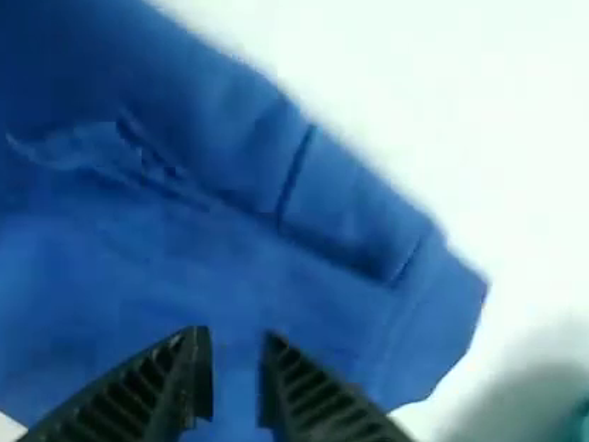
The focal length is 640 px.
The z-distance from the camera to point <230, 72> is 167 mm.
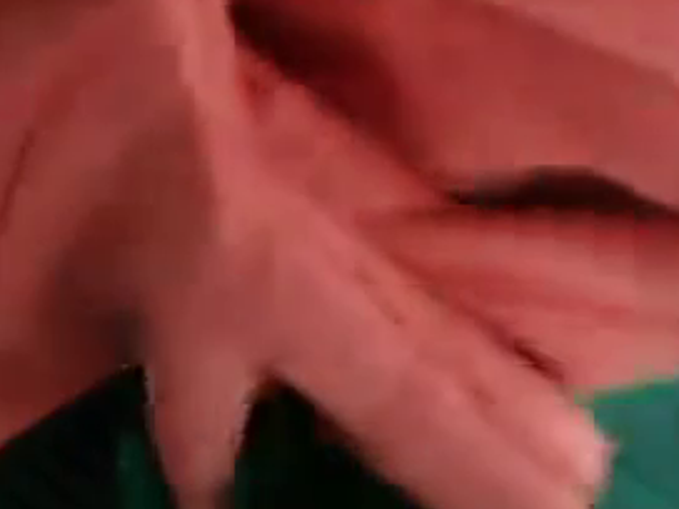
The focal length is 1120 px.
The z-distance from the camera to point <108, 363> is 129 mm.
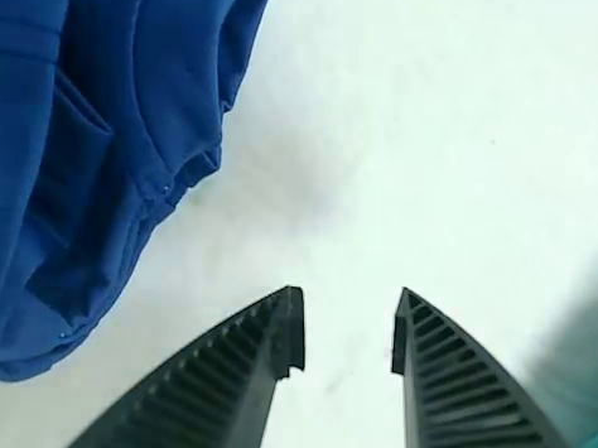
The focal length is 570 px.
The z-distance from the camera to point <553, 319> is 166 mm.
